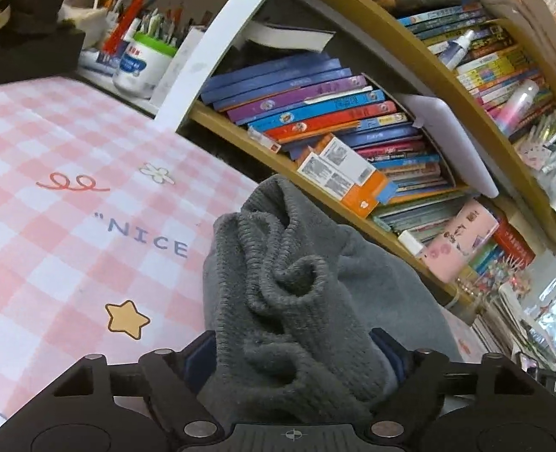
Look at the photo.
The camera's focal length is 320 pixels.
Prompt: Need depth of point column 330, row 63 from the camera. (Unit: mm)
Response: 470 millimeters

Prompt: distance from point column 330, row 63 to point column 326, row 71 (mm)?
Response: 16 millimeters

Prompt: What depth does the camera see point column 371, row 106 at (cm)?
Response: 49.7 centimeters

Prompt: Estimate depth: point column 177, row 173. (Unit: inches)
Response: 12.8 inches

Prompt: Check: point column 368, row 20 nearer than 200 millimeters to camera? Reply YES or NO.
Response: NO

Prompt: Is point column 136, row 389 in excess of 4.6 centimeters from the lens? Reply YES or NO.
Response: YES

